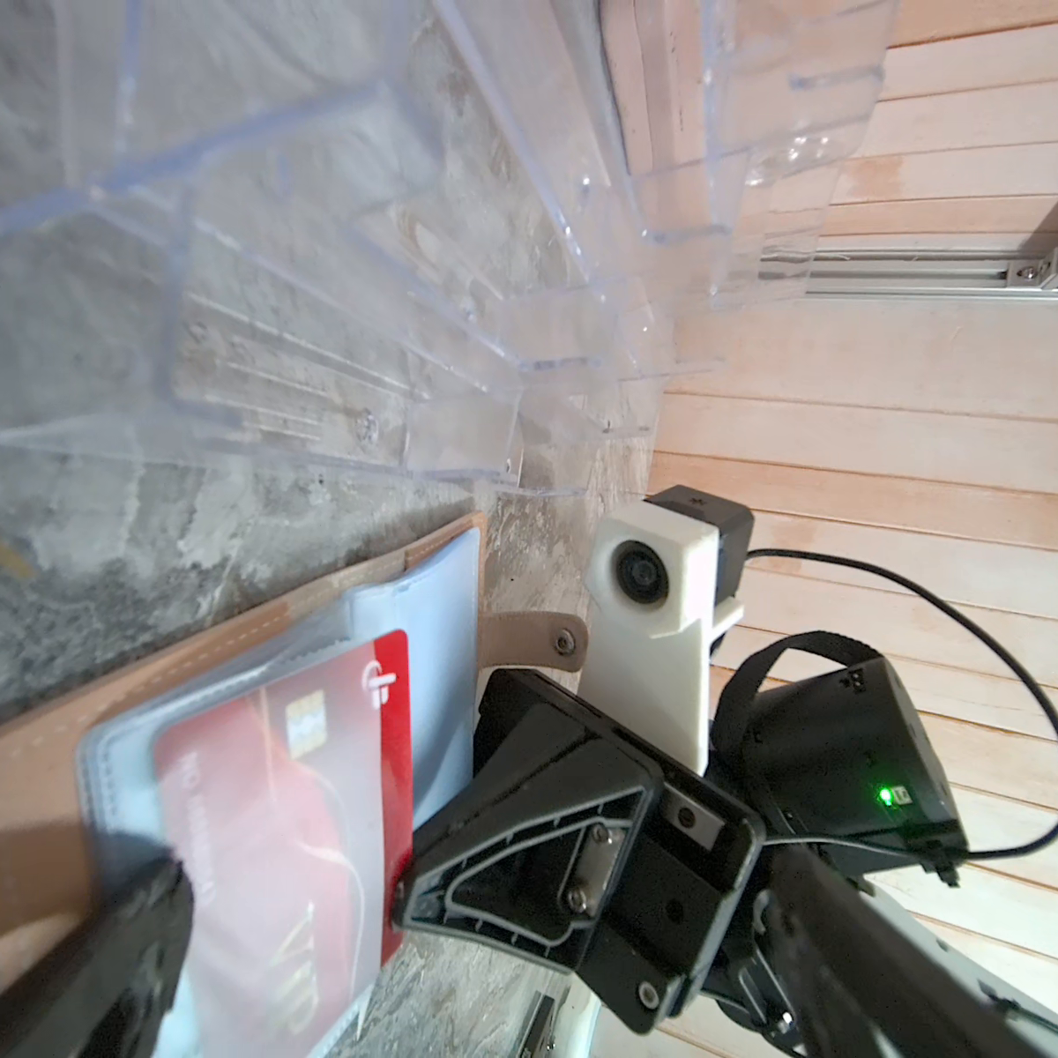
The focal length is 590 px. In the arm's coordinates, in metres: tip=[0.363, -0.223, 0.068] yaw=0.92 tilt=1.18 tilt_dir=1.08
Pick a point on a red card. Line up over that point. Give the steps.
Red card: pixel (283, 773)
Where the gripper would land: (262, 800)
Gap right in the picture ≈ 0.007 m
Gap up in the picture ≈ 0.001 m
Picture right, in the arm's axes = (cos(yaw), sin(yaw)) = (cos(0.92), sin(0.92)) = (0.606, 0.796)
Picture up, in the arm's axes = (-sin(yaw), cos(yaw)) = (-0.796, 0.606)
Move = gap right * picture right + gap up * picture up = 0.007 * (0.606, 0.796) + 0.001 * (-0.796, 0.606) = (0.003, 0.006) m
New position = tip + move = (0.363, -0.223) + (0.003, 0.006) = (0.366, -0.217) m
Length of the move = sqrt(0.003^2 + 0.006^2) = 0.007 m
Lined up to begin with (within 0.02 m)? 0.007 < 0.02, so yes
